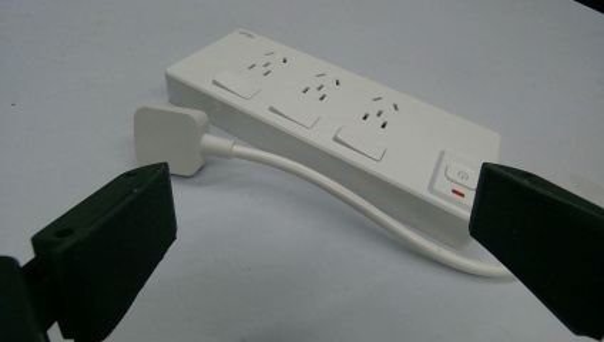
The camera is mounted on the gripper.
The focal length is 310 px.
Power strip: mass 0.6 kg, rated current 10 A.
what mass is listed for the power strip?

0.6 kg

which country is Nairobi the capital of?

Kenya

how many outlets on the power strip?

Three outlets

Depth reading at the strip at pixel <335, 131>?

The photo places the strip at pixel <335, 131> at a depth of 18 cm.

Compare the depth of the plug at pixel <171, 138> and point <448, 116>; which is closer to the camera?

Of the plug at pixel <171, 138> and point <448, 116>, the camera is closer to the plug at pixel <171, 138>.

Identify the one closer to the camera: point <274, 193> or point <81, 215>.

In the comparison between point <274, 193> and point <81, 215>, the closer to the camera is point <81, 215>.

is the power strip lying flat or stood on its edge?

It's lying flat with the outlets facing up.

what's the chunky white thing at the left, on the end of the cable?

It's a white plug.

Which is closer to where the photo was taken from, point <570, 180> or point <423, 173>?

Of point <423, 173> and point <570, 180>, the one nearer the lens is point <423, 173>.

